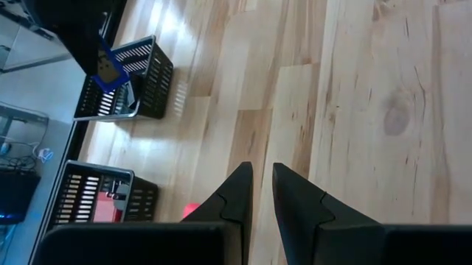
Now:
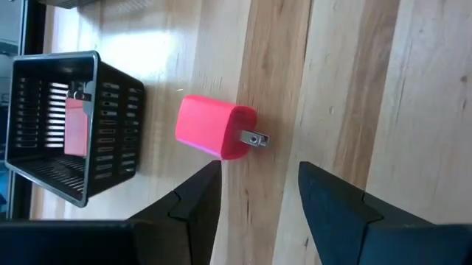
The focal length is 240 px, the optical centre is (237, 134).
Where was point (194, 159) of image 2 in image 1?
hidden
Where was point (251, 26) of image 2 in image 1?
[231, 159]
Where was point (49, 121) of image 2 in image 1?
[79, 206]
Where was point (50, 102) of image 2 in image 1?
[83, 192]
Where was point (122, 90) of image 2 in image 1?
[143, 193]
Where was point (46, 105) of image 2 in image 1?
[80, 194]
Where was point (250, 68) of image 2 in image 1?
hidden
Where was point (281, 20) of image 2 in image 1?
[249, 158]
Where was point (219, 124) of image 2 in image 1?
hidden
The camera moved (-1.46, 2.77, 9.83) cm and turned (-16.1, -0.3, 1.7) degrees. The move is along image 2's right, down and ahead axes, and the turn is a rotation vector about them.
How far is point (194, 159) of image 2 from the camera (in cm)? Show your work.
Same point in image 1: hidden, so can't triangulate
Estimated depth: about 18.9 cm
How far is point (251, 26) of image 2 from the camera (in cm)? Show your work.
Same point in image 1: (231, 159)
Lens distortion: small
Without the rotation = (231, 159) rotated by (16.1, 0.3, -1.7) degrees = (232, 91)
Disparity in y = 91 - 26 = 65 px
Pixels from centre = 91 - 134 = -43 px
Depth = (focal length * move down - pixels from centre * move ahead) / disparity = (240 * 2.77 - (-43) * 9.83) / 65 = (664.8 - (-422.69)) / 65 = 1087.49 / 65 = 16.7 cm
